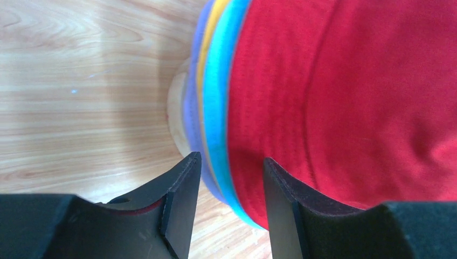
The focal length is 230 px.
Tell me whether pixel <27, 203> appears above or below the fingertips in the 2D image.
Pixel <27, 203> appears below the fingertips in the 2D image.

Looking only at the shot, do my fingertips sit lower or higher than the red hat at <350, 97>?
The fingertips are lower in the shot.

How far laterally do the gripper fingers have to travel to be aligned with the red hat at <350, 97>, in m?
It comes to 0.067 m right.

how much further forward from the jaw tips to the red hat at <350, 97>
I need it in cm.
Still 1.9 cm.

